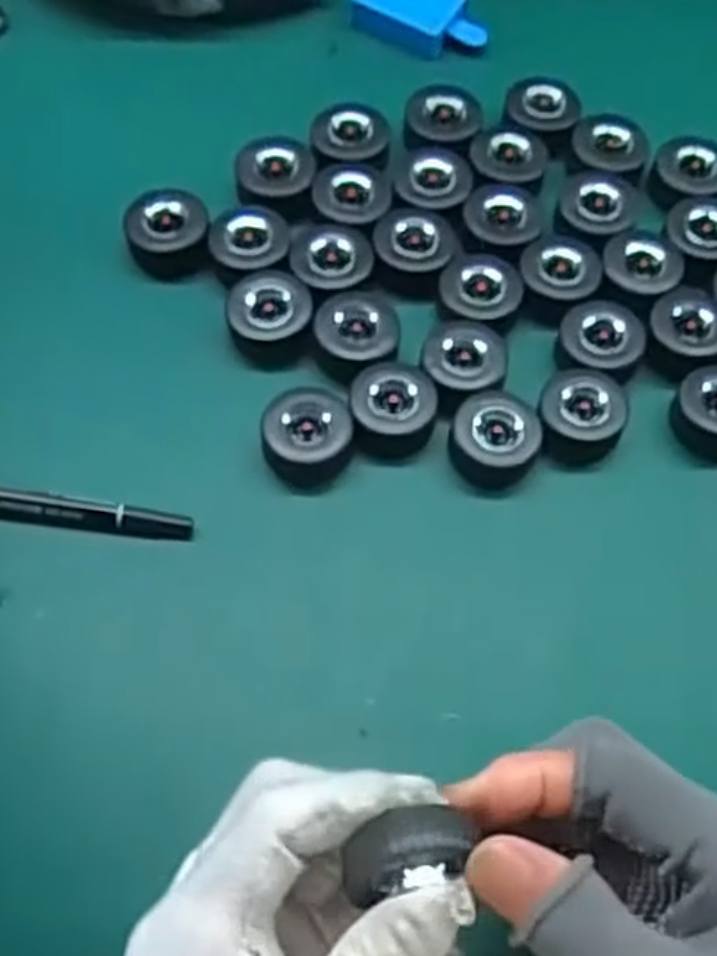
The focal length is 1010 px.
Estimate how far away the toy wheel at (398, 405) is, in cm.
43.7
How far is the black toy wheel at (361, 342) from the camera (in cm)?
44.8
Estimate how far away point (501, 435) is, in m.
0.42
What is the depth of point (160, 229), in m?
0.46
